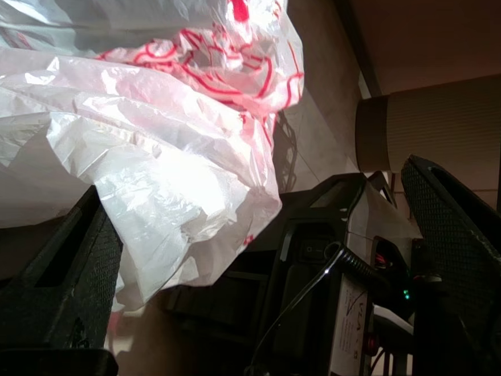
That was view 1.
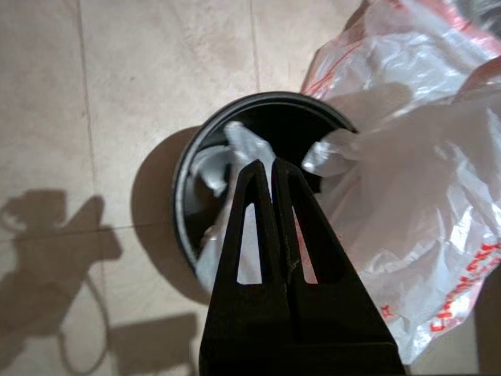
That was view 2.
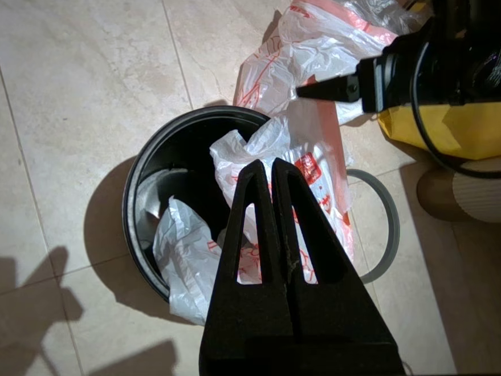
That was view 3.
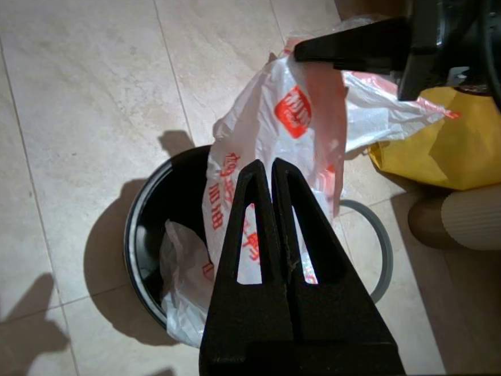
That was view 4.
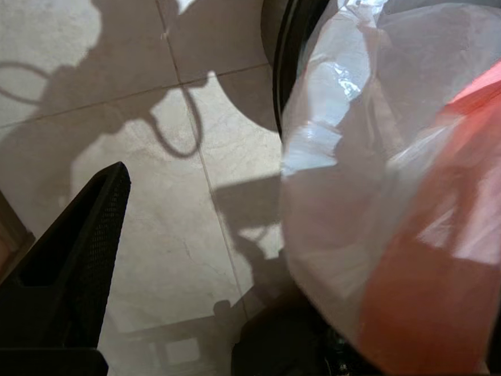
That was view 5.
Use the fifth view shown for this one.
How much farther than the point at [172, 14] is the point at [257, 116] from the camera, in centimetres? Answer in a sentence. I'd say 8.1 cm.
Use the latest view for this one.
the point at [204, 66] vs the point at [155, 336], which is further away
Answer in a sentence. That's the point at [155, 336].
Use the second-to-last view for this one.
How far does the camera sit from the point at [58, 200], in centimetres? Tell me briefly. Depth: 64.5 cm.
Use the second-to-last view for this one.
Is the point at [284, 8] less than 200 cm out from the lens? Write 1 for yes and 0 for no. 1
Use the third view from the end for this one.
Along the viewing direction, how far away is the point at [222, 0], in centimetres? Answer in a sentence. I'd estimate 79.6 cm.
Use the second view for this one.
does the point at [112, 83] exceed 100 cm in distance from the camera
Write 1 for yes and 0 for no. 0
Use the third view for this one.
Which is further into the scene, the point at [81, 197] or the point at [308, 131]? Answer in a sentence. The point at [81, 197] sits farther back.
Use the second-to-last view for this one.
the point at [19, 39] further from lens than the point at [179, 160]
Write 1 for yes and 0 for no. 1
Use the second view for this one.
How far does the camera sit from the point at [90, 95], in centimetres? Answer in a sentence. I'd say 61.7 cm.
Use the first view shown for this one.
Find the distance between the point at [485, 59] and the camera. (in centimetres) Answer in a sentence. That's 102.5 cm.
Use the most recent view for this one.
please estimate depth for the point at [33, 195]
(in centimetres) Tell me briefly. 56.6 cm or so.
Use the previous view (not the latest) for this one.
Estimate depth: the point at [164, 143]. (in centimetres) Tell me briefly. Somewhere near 75.0 cm.
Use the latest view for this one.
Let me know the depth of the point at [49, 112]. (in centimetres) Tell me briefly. Approximately 50.1 cm.
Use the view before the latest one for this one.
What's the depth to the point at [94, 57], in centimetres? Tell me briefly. 73.0 cm from the camera.
